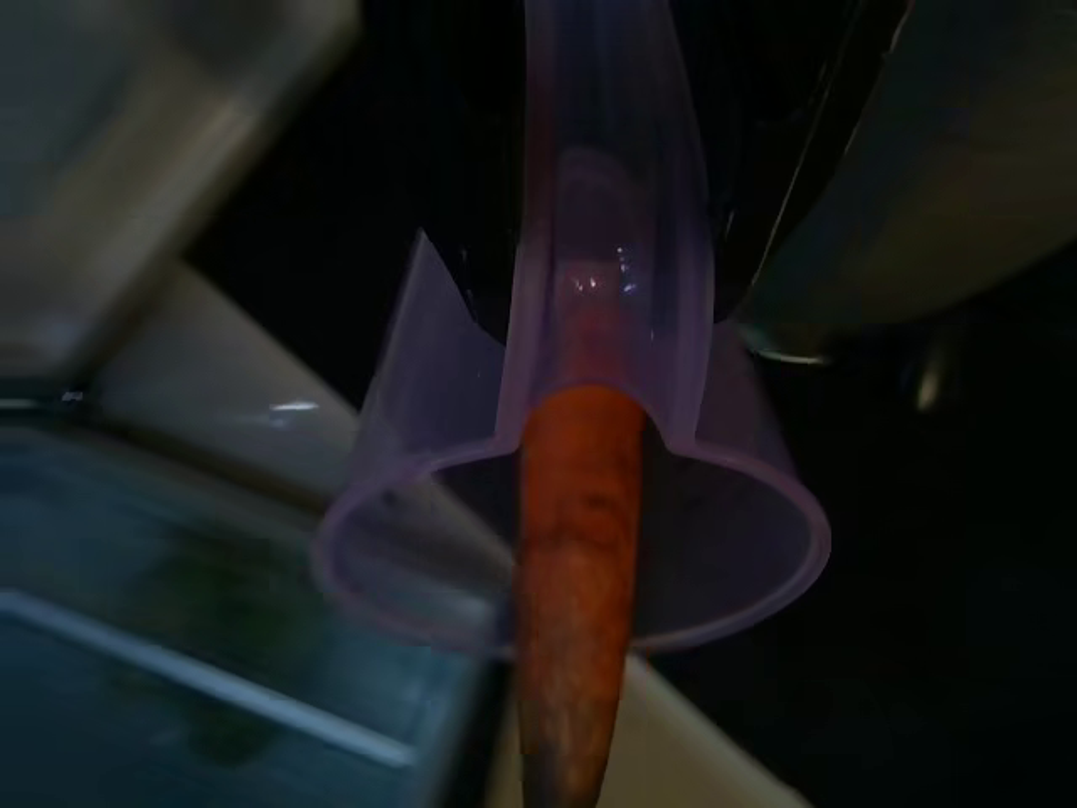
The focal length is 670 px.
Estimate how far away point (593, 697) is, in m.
0.091
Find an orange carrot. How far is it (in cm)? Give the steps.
Pixel: (571, 571)
Edges: (515, 593), (633, 599)
Size in the image = sqrt((633 - 515)^2 + (599 - 593)^2) = 118 px
Actual size: about 1.7 cm
Distance = focal length * actual size / size in the image = 670 * 1.7 / 118 = 9.7 cm
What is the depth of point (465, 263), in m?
0.076
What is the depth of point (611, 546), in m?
0.092
